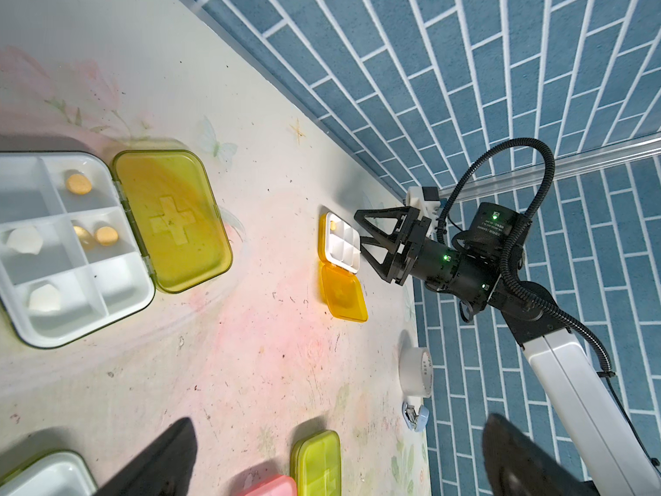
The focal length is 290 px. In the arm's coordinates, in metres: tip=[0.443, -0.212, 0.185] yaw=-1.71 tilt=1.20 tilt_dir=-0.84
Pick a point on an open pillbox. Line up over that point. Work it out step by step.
Open pillbox: pixel (21, 199)
Going straight down, the gripper lands at: (97, 392)
Gap right in the picture ≈ -0.059 m
Gap up in the picture ≈ 0.094 m
Picture right, in the arm's axes = (cos(yaw), sin(yaw)) = (cos(-1.71), sin(-1.71)) = (-0.139, -0.990)
Picture up, in the arm's axes = (-sin(yaw), cos(yaw)) = (0.990, -0.139)
Move = gap right × picture right + gap up × picture up = -0.059 × (-0.139, -0.990) + 0.094 × (0.990, -0.139) = (0.101, 0.045) m
Target = tip + move = (0.443, -0.212) + (0.101, 0.045) = (0.544, -0.167) m
Distance to move = √(0.101² + 0.045²) = 0.111 m
Already lined up (within 0.02 m)? 0.111 ≥ 0.02, so no
